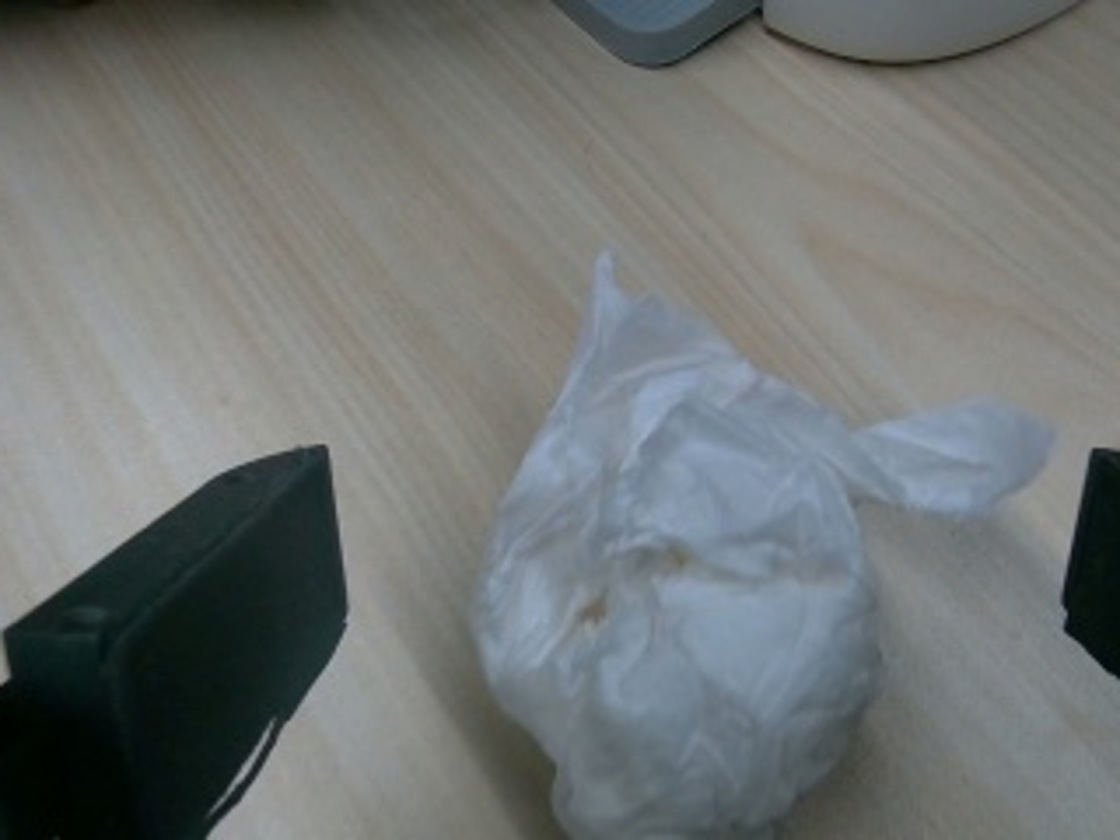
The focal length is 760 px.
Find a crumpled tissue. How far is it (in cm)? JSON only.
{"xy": [691, 593], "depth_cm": 9.0}
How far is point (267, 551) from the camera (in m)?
0.070
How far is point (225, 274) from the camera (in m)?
0.158
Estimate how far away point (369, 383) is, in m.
0.150
